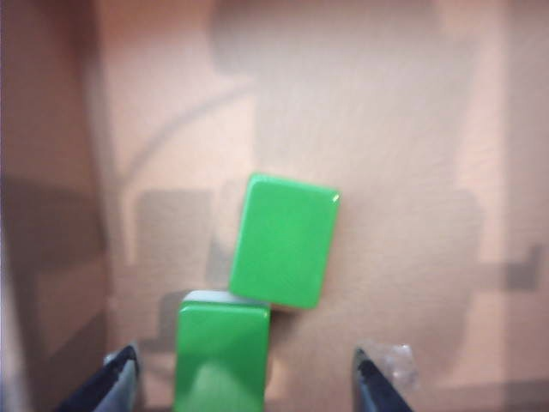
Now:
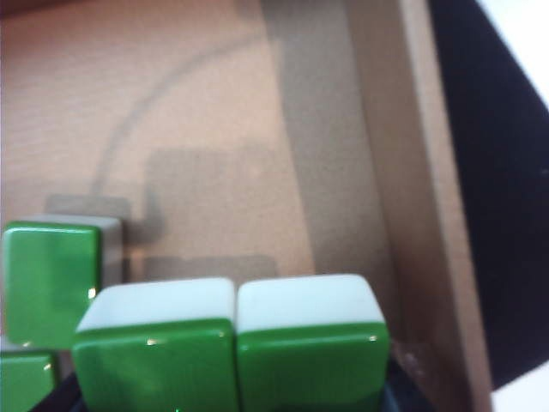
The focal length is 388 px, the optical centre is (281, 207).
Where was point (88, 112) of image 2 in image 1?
[318, 86]
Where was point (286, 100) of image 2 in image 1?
[504, 99]
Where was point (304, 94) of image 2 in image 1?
[520, 96]
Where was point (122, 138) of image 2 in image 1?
[346, 114]
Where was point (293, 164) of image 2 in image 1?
[503, 158]
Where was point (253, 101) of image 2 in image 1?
[474, 95]
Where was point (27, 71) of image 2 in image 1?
[266, 40]
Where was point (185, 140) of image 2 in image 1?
[405, 123]
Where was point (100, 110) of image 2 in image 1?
[330, 85]
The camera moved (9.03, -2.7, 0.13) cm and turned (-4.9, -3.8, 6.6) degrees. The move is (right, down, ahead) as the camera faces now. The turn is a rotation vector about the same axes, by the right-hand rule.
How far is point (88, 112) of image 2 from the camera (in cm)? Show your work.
In image 1: (318, 86)
Lens distortion: small
With the camera's turn undone = (318, 86) rotated by (4.9, 3.8, -6.6) degrees = (329, 42)
Disparity in x = 329 - 88 = 241 px
Pixels from centre = 329 - 281 = 48 px
Depth = (focal length * move right - pixels from centre * move ahead) / disparity = (388 * 9.03 - 48 * 0.13) / 241 = (3503.64 - 6.24) / 241 = 3497.4 / 241 = 14.5 cm
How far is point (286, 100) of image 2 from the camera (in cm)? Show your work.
In image 1: (504, 99)
Lens distortion: small
With the camera's turn undone = (504, 99) rotated by (4.9, 3.8, -6.6) degrees = (530, 28)
Disparity in x = 530 - 286 = 244 px
Pixels from centre = 530 - 281 = 249 px
Depth = (focal length * move right - pixels from centre * move ahead) / disparity = (388 * 9.03 - 249 * 0.13) / 244 = (3503.64 - 32.37) / 244 = 3471.27 / 244 = 14.2 cm
